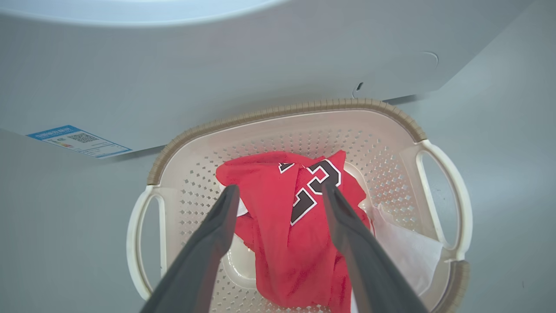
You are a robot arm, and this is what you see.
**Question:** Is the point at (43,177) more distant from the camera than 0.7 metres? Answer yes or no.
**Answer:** No.

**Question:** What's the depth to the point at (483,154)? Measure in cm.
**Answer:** About 38.6 centimetres from the camera.

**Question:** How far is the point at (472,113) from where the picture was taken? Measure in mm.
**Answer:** The depth is 401 millimetres.

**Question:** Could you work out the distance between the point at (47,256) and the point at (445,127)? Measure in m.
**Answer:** 0.668 metres or so.

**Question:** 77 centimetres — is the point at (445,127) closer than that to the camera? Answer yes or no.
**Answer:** Yes.

